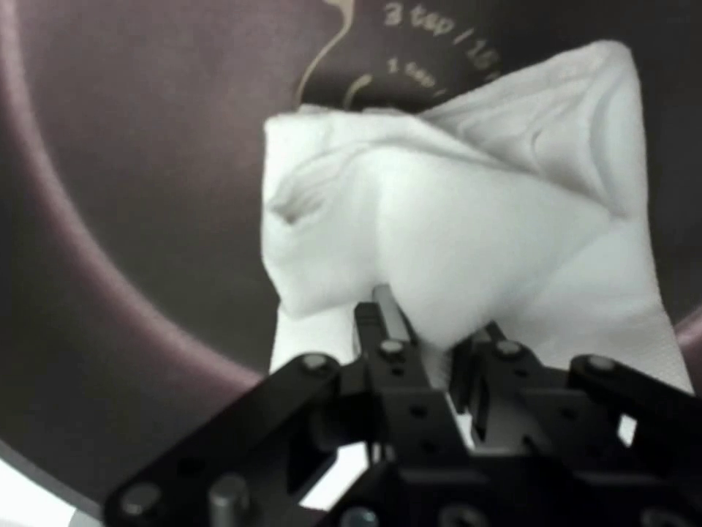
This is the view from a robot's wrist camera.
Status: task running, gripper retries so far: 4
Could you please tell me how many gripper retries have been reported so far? There have been 4 gripper retries so far.
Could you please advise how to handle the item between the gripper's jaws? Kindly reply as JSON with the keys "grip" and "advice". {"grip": "gentle pinch", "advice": "Hold a fold securely, lift slowly and avoid snagging it."}
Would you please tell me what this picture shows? A black gripper is pinching a folded white cloth over a dark, round surface with pale printed markings.
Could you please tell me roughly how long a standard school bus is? About 11 to 12 metres
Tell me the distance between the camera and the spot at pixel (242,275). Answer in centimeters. 19.0cm.
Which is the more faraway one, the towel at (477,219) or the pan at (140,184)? The pan.
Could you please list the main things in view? White cloth, black gripper, dark round surface with printed markings
